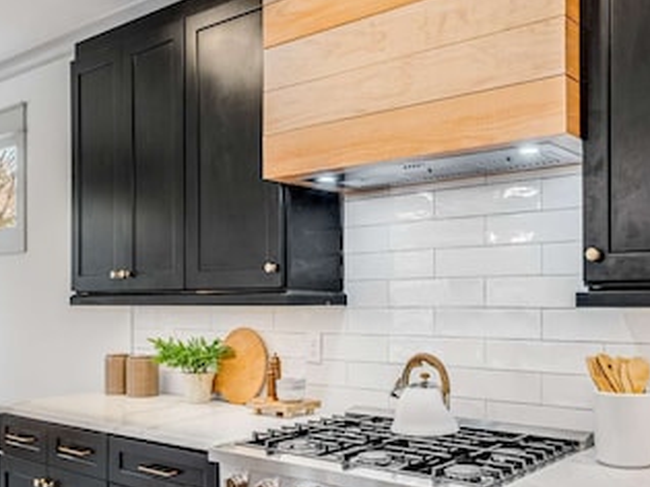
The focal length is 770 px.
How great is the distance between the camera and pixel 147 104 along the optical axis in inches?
126

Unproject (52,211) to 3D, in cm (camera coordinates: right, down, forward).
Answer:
(-148, -17, 442)

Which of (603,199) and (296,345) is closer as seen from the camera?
(603,199)

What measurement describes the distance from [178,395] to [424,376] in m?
1.43

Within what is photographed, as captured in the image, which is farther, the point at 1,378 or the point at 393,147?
the point at 1,378

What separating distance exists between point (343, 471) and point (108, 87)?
2101 millimetres

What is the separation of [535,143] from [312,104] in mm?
751

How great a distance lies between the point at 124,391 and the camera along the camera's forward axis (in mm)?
3567

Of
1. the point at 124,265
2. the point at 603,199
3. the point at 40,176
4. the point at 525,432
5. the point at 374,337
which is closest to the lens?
the point at 603,199

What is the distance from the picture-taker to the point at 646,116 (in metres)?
1.77

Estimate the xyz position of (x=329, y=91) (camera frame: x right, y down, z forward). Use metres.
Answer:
(0.02, -0.45, 2.34)

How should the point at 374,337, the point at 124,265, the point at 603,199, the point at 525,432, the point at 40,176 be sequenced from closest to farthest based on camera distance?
the point at 603,199, the point at 525,432, the point at 374,337, the point at 124,265, the point at 40,176

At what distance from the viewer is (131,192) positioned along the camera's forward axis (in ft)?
10.7

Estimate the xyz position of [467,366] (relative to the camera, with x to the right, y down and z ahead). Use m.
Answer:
(0.48, 0.41, 2.51)

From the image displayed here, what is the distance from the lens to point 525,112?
73.4 inches

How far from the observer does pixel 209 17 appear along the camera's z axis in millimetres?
2937

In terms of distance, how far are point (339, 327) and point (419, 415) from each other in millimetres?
688

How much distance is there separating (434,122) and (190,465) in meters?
1.31

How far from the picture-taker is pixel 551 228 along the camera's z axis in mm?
2308

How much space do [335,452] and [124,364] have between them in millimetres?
1721

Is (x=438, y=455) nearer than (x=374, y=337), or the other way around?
(x=438, y=455)

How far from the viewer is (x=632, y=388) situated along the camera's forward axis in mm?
1918

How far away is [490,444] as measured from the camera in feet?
7.09
